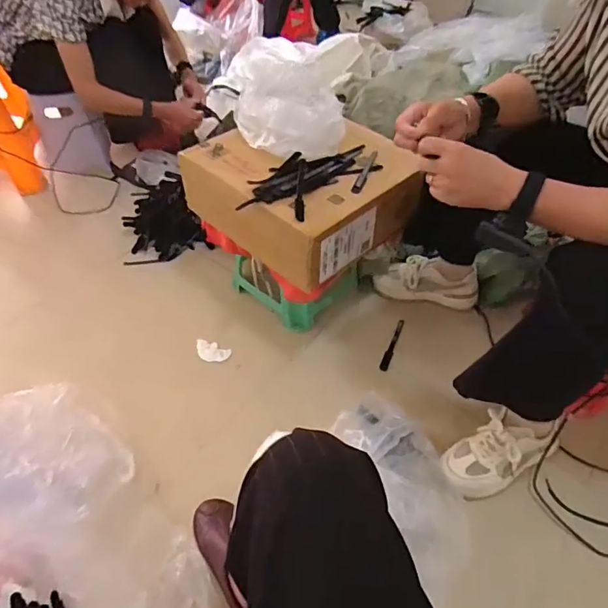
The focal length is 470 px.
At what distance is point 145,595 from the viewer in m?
0.713

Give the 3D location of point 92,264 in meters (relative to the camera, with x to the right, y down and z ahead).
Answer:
(-0.560, -0.105, 1.255)

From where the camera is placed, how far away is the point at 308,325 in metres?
1.094

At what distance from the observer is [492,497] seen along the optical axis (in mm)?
823

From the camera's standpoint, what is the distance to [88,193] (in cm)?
149.9

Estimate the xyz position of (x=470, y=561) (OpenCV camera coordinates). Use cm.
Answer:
(27.5, 42.6, 78.4)

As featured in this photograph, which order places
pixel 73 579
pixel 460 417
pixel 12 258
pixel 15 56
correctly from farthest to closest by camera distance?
pixel 15 56 → pixel 12 258 → pixel 460 417 → pixel 73 579

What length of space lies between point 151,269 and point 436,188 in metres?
0.863

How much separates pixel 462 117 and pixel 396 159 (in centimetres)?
26.6

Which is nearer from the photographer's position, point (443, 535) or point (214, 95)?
point (443, 535)

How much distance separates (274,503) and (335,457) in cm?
7.1

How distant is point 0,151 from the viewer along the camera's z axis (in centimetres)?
140.8

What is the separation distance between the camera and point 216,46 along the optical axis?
2063 millimetres

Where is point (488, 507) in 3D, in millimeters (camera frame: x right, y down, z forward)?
(319, 352, 816)

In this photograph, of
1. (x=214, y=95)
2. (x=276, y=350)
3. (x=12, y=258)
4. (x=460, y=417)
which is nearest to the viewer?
(x=460, y=417)

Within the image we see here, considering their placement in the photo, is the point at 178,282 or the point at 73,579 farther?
the point at 178,282

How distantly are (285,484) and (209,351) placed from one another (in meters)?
0.699

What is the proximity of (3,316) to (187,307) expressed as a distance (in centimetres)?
41.5

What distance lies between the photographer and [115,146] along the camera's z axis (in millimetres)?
1587

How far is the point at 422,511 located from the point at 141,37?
1.464 m

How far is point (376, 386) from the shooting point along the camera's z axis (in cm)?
101.8

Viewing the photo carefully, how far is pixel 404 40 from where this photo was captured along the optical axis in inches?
82.57
